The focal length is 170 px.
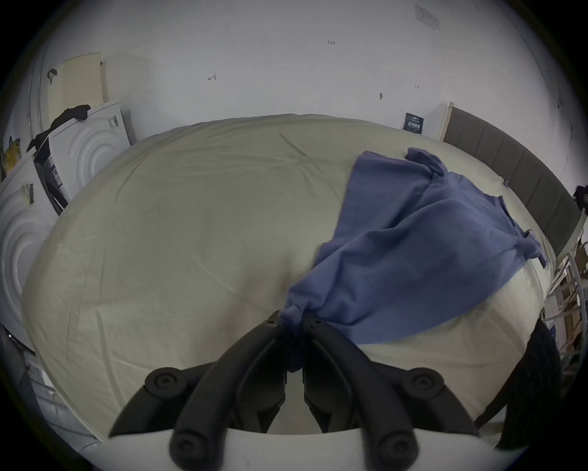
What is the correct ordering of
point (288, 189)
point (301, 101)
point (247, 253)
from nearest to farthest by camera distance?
point (247, 253) → point (288, 189) → point (301, 101)

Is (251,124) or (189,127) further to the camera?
(189,127)

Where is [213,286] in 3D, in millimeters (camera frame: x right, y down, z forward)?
(-72, 45, 141)

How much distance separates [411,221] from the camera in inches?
6.72

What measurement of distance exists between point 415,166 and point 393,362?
0.33 m

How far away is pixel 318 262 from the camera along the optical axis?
0.16 m

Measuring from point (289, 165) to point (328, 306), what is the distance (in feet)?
0.81

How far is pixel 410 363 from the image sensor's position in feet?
0.31

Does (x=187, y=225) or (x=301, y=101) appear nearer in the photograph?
(x=187, y=225)

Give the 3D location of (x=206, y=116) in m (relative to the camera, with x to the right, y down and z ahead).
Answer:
(-0.504, -0.690, 0.769)

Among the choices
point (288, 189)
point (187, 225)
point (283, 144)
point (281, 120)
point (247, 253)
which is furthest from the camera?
point (281, 120)

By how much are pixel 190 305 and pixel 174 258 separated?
6.1 cm

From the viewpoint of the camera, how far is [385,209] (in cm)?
20.1

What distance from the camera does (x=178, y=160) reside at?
0.33 meters

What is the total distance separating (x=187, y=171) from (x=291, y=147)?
22.7 centimetres

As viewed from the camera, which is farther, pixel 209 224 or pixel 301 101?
pixel 301 101

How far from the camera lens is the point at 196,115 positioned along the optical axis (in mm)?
751

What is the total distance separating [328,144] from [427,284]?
369 millimetres

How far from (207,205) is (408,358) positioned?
10.96 inches

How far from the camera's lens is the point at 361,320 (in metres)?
0.12

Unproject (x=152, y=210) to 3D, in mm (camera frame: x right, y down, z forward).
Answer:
(-218, -39, 209)

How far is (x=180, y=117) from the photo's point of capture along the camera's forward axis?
0.73 metres

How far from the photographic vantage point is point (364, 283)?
0.428ft
